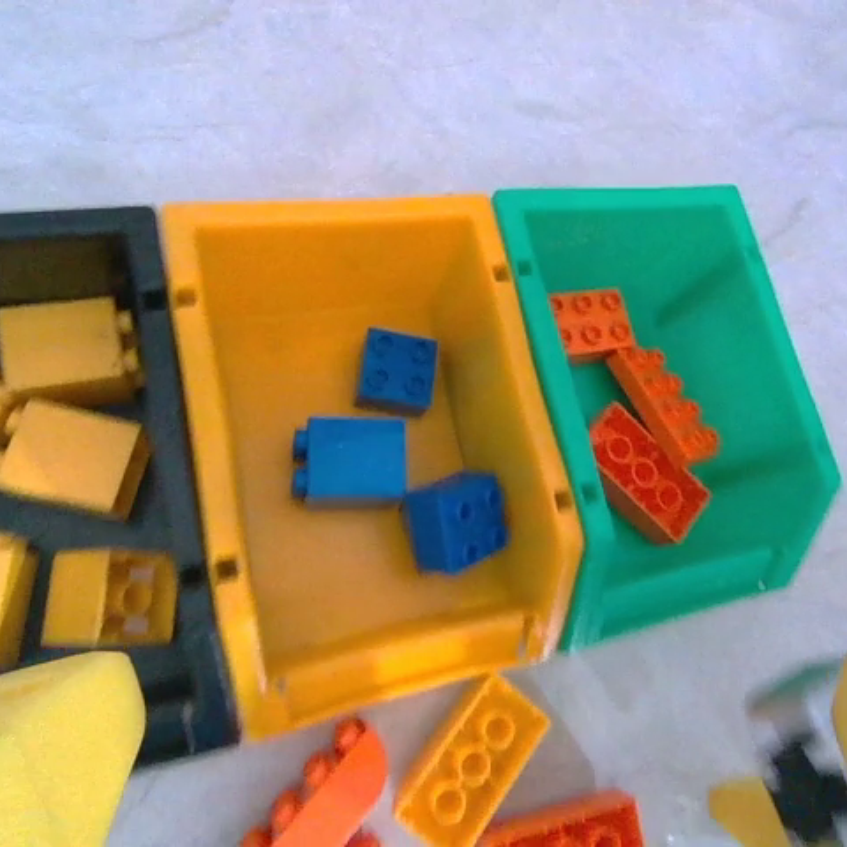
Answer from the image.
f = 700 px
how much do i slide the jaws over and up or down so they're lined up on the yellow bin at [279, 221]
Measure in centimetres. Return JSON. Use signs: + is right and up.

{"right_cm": -7.0, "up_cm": 3.1}

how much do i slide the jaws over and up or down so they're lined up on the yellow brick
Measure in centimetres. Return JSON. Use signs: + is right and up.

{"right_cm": -0.4, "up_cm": -16.2}

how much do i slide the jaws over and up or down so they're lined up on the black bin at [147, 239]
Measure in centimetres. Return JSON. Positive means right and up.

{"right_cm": -10.9, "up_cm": 2.9}

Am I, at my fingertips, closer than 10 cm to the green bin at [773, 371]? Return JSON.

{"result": false}

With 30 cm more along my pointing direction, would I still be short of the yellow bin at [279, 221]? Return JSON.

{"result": false}

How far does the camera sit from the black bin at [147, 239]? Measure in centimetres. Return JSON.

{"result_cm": 22.5}

